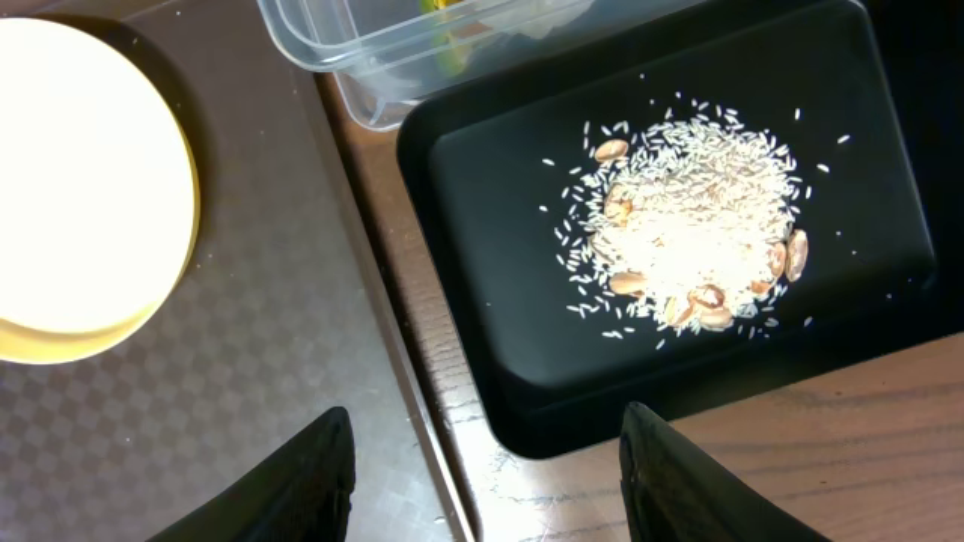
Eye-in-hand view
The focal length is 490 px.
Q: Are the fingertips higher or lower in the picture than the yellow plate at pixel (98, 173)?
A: lower
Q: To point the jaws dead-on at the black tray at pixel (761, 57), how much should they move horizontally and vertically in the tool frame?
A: right by 0.152 m / up by 0.066 m
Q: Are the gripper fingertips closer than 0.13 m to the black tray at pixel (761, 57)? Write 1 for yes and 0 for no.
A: 0
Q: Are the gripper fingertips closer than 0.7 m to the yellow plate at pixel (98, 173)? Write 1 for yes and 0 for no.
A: 1
